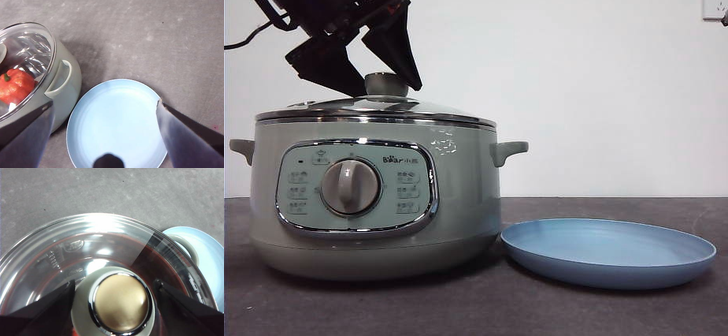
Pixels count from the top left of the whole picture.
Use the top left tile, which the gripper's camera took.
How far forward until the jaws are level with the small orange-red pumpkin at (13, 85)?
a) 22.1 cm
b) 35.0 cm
a
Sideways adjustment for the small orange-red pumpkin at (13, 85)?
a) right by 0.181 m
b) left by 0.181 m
b
